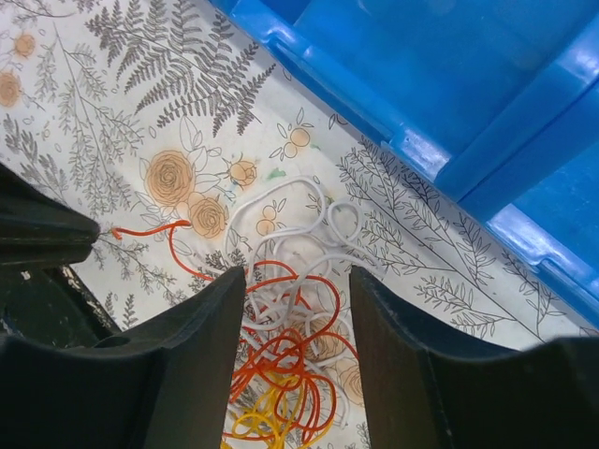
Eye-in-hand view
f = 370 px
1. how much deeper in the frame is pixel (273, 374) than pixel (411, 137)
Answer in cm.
8 centimeters
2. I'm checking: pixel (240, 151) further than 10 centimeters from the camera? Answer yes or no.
yes
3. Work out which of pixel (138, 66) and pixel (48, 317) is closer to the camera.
pixel (138, 66)
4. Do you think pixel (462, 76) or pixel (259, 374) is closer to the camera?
pixel (462, 76)
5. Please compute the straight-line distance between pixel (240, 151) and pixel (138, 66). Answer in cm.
10 centimeters
